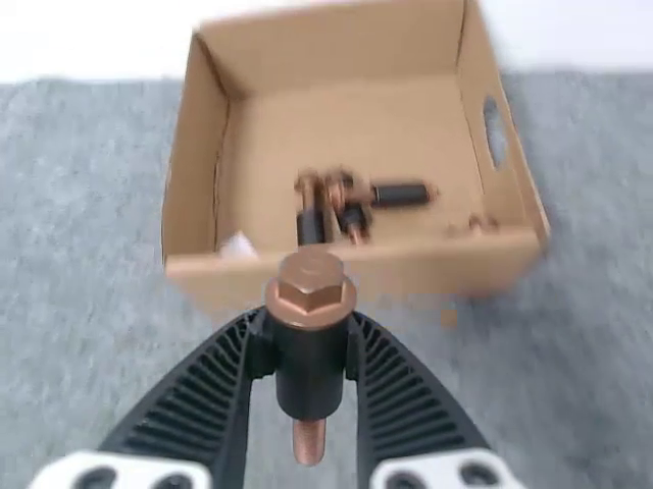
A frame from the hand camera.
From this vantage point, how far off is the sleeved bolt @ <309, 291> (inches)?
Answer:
4.2 in
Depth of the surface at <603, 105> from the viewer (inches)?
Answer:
13.4 in
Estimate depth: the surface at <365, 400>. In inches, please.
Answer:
3.8 in
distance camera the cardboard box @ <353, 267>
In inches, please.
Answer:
9.3 in
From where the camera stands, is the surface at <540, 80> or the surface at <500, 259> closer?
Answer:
the surface at <500, 259>
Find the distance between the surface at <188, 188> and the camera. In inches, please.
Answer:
11.1 in
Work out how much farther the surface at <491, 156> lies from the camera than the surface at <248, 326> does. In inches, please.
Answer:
7.2 in
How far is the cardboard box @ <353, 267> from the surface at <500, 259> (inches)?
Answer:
2.9 in
